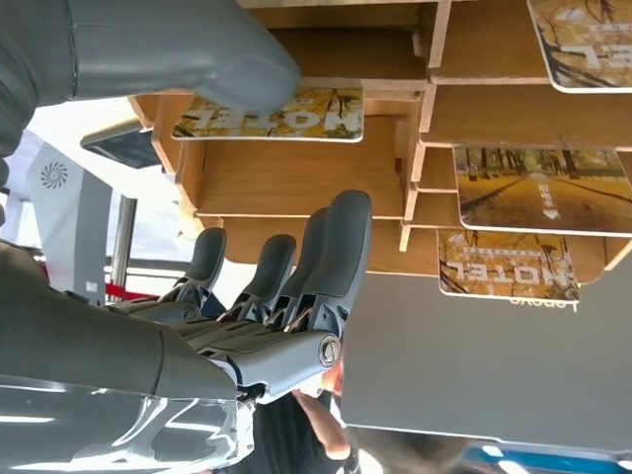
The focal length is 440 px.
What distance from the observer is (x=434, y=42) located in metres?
0.14

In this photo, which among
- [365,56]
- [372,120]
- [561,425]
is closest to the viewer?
[365,56]

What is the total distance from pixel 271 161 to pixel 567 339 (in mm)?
375

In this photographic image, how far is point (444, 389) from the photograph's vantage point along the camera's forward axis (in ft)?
1.40

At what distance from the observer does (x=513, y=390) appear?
1.400 ft

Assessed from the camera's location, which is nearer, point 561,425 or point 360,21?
point 360,21

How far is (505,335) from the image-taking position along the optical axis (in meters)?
0.45

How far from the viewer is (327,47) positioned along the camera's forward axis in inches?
6.72

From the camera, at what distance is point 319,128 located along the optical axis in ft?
0.43

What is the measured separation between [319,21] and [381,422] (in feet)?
1.16

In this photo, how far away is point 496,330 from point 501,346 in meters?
0.02

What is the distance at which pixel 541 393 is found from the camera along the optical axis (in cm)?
42.7

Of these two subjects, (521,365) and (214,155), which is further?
(521,365)

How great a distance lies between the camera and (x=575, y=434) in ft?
1.36

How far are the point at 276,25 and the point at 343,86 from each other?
0.06 metres

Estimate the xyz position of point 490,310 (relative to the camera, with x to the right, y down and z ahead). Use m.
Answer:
(0.177, 0.075, 0.458)

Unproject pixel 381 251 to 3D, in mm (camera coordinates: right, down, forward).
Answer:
(37, 8, 252)

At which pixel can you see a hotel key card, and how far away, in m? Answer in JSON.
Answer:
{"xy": [276, 118], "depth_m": 0.137}
